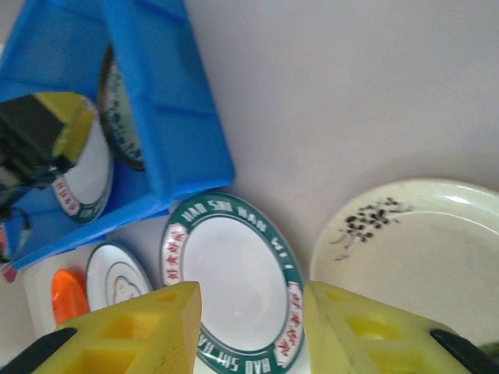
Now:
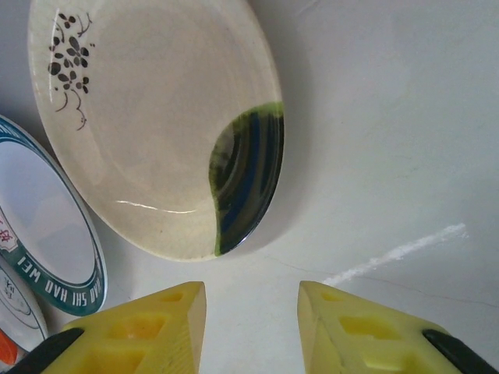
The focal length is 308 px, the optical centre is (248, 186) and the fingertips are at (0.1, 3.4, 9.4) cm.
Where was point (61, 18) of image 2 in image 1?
[386, 199]
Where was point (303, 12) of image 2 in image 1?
out of view
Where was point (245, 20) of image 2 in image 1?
out of view
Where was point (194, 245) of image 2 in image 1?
out of view
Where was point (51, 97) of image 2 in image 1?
[333, 234]
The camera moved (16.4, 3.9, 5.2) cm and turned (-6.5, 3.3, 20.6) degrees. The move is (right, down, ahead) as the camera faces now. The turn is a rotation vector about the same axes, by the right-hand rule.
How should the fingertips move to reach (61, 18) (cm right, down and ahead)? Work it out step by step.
Same point in image 1: (386, 199)
Lens distortion: small
Corrected for the turn = (386, 199) rotated by (6.5, -3.3, -20.6) degrees = (357, 119)
Parallax in x = 357 - 61 = 296 px
Pixels from centre = 357 - 248 = 109 px
Depth = (focal length × move right - pixels from centre × move ahead) / parallax = (308 × 16.4 - 109 × 5.2) / 296 = (5051.2 - 566.8) / 296 = 4484.4 / 296 = 15.1 cm
Right of the camera ≈ -9.3 cm
Down from the camera ≈ -8.4 cm
From the fingertips = (right, down, depth) - fingertips = (-9.3, -8.4, 15.1) - (0.1, 3.4, 9.4) = (-9.4, -11.8, 5.7) cm
Would closing now pinch that exact spot? no
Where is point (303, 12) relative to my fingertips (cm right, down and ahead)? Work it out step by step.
Same point in image 1: out of view, so can't triangulate
Estimated depth ≈ 10.8 cm
Right of the camera = (x - centre x) × depth / focal length = (303 - 248) × 10.8 / 308 = 1.9 cm
Down from the camera = (y - centre y) × depth / focal length = (12 - 186) × 10.8 / 308 = -6.1 cm
From the fingertips = (right, down, depth) - fingertips = (1.9, -6.1, 10.8) - (0.1, 3.4, 9.4) = (1.8, -9.5, 1.4) cm
Would closing now pinch that exact spot? no
